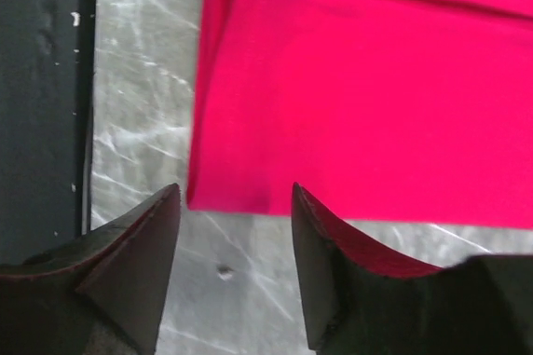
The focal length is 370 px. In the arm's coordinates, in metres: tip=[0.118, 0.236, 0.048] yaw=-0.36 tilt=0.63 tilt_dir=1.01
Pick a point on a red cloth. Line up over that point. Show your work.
Red cloth: at (368, 59)
Spot straight below the gripper: (226, 166)
Offset right in the image ≈ 0.072 m
Offset up in the image ≈ 0.054 m
Image right, in the arm's axes = (cos(yaw), sin(yaw)) = (cos(-0.36), sin(-0.36)) = (0.936, -0.352)
Image up, in the arm's axes = (-sin(yaw), cos(yaw)) = (0.352, 0.936)
Move = offset right × image right + offset up × image up = 0.072 × (0.936, -0.352) + 0.054 × (0.352, 0.936) = (0.086, 0.025) m
New position = tip + move = (0.118, 0.236) + (0.086, 0.025) = (0.204, 0.261) m
Distance to move = √(0.086² + 0.025²) = 0.090 m
Already lined up (within 0.02 m)? 0.090 ≥ 0.02, so no
